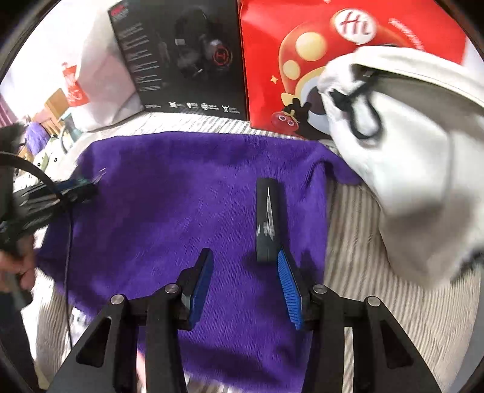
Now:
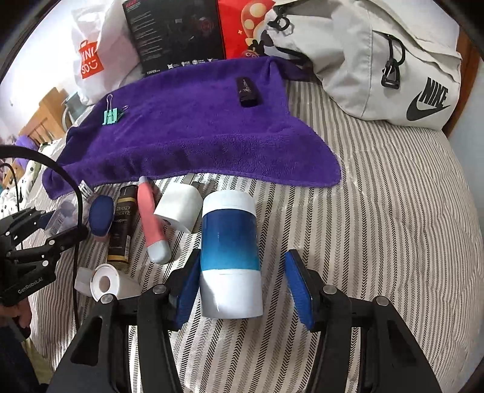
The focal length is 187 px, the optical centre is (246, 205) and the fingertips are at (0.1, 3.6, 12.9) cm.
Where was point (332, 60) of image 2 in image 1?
[415, 210]
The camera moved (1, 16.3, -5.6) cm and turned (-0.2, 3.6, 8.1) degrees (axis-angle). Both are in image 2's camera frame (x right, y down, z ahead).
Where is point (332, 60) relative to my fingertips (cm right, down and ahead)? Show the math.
Same point in image 1: (415, 210)
Lens distortion: too large to triangulate
Estimated depth ≈ 15.5 cm
Right of the camera ≈ 10.4 cm
Down from the camera ≈ -17.6 cm
From the fingertips = (right, down, depth) − fingertips = (10.4, -17.6, 15.5) − (0.1, 3.6, 12.9) = (10.3, -21.2, 2.6) cm
Would closing now pinch that exact spot? no
